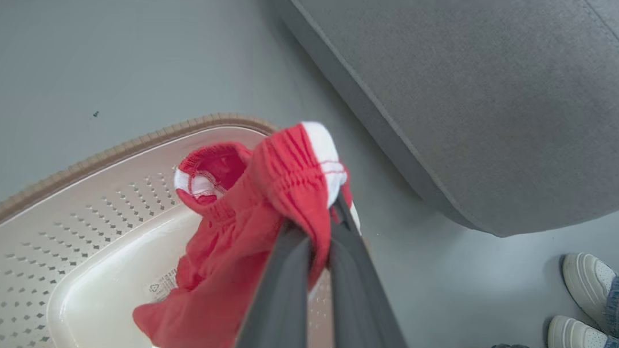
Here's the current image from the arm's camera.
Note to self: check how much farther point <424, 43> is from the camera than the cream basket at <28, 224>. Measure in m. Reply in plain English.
Measured from the camera, point <424, 43> sits behind the cream basket at <28, 224> by 0.062m.

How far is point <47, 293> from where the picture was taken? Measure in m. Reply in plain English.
From where the picture was taken, point <47, 293> is about 0.281m away.

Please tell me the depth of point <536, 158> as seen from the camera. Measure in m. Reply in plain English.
Point <536, 158> is at a depth of 0.247m.

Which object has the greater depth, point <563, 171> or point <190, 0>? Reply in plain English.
Of point <563, 171> and point <190, 0>, the camera is farther from point <190, 0>.

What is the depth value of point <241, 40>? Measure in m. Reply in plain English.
Point <241, 40> is at a depth of 0.496m.

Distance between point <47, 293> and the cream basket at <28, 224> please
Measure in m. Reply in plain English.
Measured point to point, point <47, 293> and the cream basket at <28, 224> are 0.109m apart.

